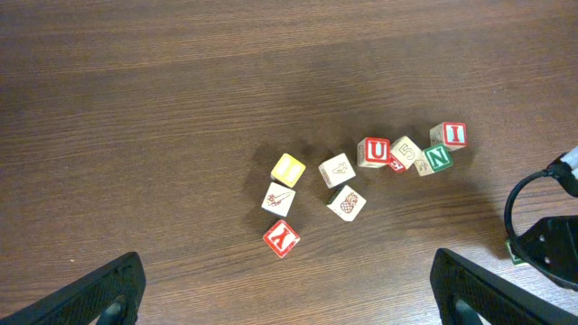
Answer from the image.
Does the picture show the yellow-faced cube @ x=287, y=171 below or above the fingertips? above
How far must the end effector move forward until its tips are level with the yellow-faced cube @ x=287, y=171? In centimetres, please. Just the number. 22.8
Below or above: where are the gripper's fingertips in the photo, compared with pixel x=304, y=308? above
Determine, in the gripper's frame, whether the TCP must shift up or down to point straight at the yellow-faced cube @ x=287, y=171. down
